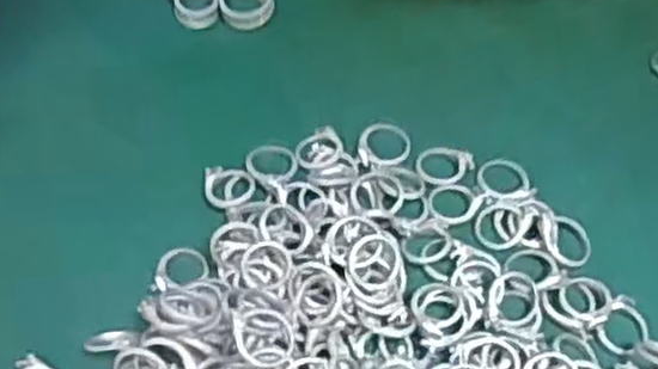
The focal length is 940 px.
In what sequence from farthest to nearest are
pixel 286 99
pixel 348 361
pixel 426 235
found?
pixel 286 99
pixel 426 235
pixel 348 361

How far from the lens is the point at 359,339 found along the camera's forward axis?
37.3cm

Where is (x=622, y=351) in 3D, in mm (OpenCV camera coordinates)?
(118, 68, 386)

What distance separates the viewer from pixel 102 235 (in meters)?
0.41

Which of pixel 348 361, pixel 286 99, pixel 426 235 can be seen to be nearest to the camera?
pixel 348 361

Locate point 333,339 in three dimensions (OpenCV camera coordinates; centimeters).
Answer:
(0.2, 6.2, 37.1)

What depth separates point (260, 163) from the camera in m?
0.43

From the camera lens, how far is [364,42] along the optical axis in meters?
0.47

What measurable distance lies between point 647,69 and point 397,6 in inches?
4.97

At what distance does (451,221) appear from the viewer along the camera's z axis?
16.33 inches

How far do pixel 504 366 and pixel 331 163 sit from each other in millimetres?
118

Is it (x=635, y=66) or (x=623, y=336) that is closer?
(x=623, y=336)

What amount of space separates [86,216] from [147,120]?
0.185 ft

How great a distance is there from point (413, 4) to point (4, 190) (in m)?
0.22

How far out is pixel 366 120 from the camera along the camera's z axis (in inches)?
17.46

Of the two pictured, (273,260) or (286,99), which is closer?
(273,260)

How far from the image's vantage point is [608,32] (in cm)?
48.9

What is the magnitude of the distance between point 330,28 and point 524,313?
6.77 inches

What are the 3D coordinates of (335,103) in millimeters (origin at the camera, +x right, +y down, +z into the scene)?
(3, -38, 450)

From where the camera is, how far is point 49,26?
1.502 ft

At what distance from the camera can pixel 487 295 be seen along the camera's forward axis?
15.30 inches

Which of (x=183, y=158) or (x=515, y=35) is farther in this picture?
(x=515, y=35)

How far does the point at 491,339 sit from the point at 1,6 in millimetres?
282
